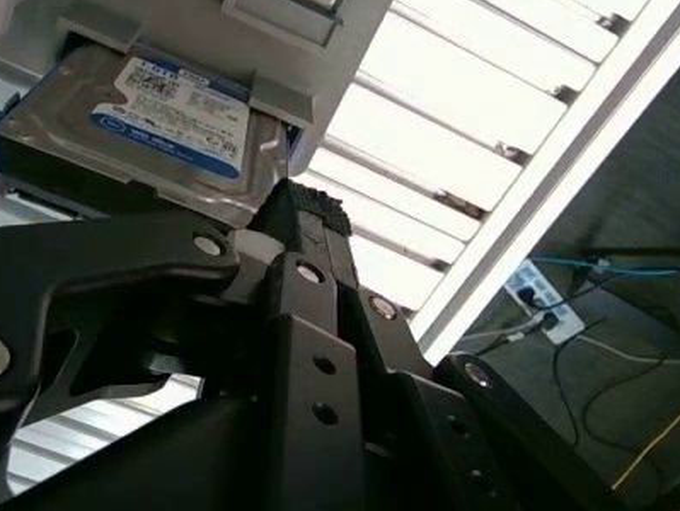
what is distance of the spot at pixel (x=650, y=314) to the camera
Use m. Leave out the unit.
1.464
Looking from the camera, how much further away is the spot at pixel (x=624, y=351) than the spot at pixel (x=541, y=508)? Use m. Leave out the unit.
1.453
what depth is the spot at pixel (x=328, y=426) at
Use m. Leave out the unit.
0.082
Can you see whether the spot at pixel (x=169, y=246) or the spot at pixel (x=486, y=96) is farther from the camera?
spot at pixel (x=486, y=96)
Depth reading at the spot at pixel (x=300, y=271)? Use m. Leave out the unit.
0.123
